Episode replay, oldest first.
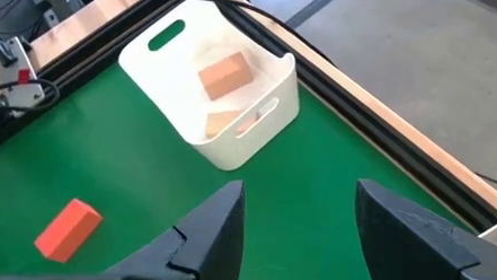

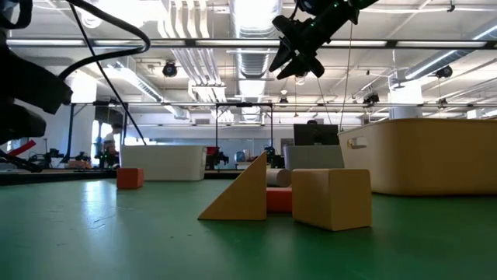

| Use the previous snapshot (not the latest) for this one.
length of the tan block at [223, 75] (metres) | 0.058 |
